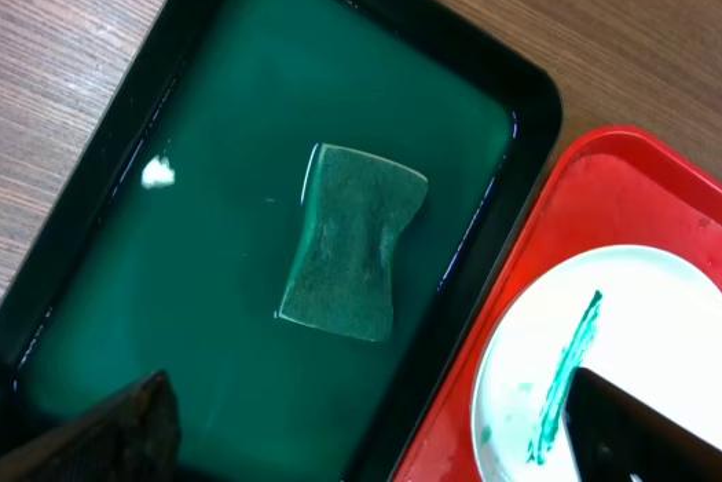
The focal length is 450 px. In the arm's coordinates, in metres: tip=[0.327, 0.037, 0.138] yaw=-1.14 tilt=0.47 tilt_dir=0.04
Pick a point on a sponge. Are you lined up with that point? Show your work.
Sponge: pixel (351, 241)
Going straight down, the gripper lands at: (322, 300)
Gap right in the image ~ 0.014 m
Gap up in the image ~ 0.028 m
Image right, in the arm's axes = (cos(yaw), sin(yaw)) = (cos(-1.14), sin(-1.14)) = (0.418, -0.909)
Image up, in the arm's axes = (-sin(yaw), cos(yaw)) = (0.909, 0.418)
Move = gap right * image right + gap up * image up = 0.014 * (0.418, -0.909) + 0.028 * (0.909, 0.418) = (0.031, -0.001) m
New position = tip + move = (0.327, 0.037) + (0.031, -0.001) = (0.358, 0.036) m
Length of the move = sqrt(0.031**2 + (-0.001)**2) = 0.031 m
Lined up (within 0.02 m)? 0.031 >= 0.02, so no
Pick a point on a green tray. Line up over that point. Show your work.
Green tray: pixel (98, 263)
Going straight down, the gripper lands at: (322, 300)
Gap right in the image ~ -0.109 m
Gap up in the image ~ 0.015 m
Image right, in the arm's axes = (cos(yaw), sin(yaw)) = (cos(-1.14), sin(-1.14)) = (0.418, -0.909)
Image up, in the arm's axes = (-sin(yaw), cos(yaw)) = (0.909, 0.418)
Move = gap right * image right + gap up * image up = -0.109 * (0.418, -0.909) + 0.015 * (0.909, 0.418) = (-0.032, 0.105) m
New position = tip + move = (0.327, 0.037) + (-0.032, 0.105) = (0.295, 0.142) m
Length of the move = sqrt((-0.032)**2 + 0.105**2) = 0.110 m
Lined up already (within 0.02 m)? 0.110 >= 0.02, so no
